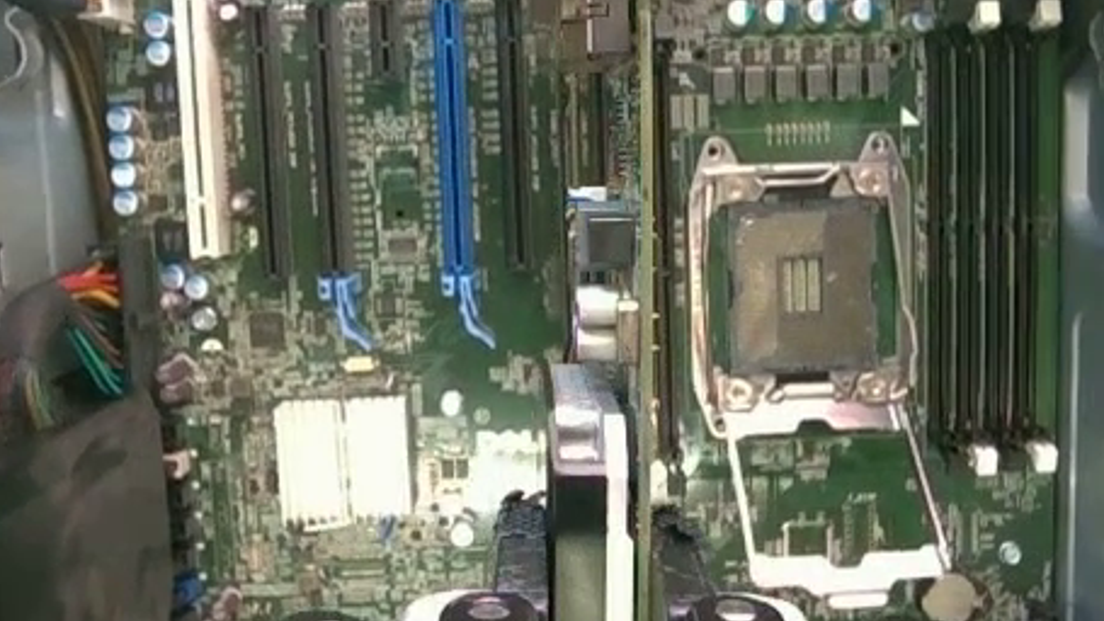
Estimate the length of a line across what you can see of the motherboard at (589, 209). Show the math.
Real span ≈ 31.6 cm
Edges: (117, 209), (1056, 209)
Apparent span = 1056 - 117 = 939 px
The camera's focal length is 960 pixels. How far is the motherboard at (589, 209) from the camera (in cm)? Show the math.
Distance = focal length * real span / apparent span = 960 * 31.6 / 939 = 32.3 cm
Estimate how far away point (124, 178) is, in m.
0.31
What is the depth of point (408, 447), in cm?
32.9
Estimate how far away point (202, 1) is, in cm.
30.5
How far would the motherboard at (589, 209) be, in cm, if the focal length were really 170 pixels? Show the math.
Distance = focal length * real span / apparent span = 170 * 31.6 / 939 = 5.7 cm
